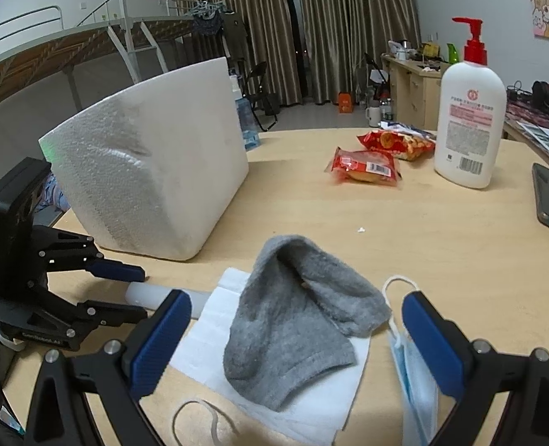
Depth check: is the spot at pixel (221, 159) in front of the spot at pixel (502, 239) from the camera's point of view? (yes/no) no
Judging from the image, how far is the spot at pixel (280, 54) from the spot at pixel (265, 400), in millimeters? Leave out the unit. 3700
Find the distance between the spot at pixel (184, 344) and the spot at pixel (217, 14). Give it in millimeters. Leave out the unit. 3071
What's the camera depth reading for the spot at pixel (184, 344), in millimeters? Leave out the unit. 155
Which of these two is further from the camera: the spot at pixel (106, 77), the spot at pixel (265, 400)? spot at pixel (106, 77)
